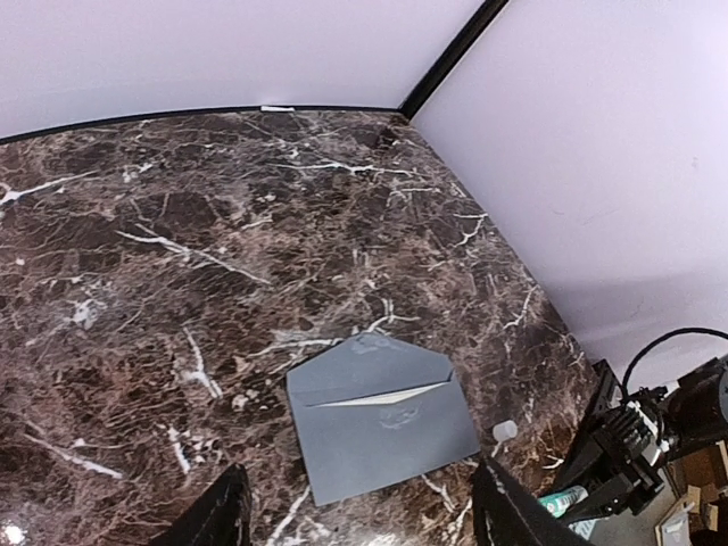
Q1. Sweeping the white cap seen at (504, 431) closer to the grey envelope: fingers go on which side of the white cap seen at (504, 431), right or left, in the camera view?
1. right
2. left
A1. 1.

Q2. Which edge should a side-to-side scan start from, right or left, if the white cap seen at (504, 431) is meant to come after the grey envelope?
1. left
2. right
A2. 1.

